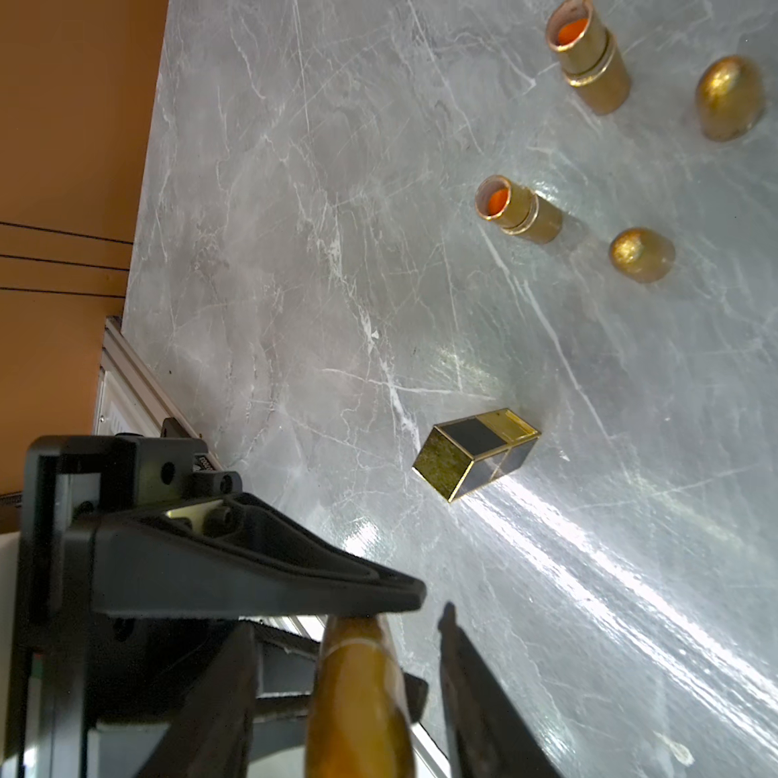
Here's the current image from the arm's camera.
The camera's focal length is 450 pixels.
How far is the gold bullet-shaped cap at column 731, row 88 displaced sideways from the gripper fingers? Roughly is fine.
13 cm to the right, more or less.

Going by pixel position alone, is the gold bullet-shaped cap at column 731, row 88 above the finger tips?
Yes.

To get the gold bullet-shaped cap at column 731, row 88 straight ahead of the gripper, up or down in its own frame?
Move up.

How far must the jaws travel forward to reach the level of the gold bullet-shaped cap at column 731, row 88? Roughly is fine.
About 11 cm along the axis.

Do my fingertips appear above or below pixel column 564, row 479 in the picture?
The fingertips appear below pixel column 564, row 479 in the picture.

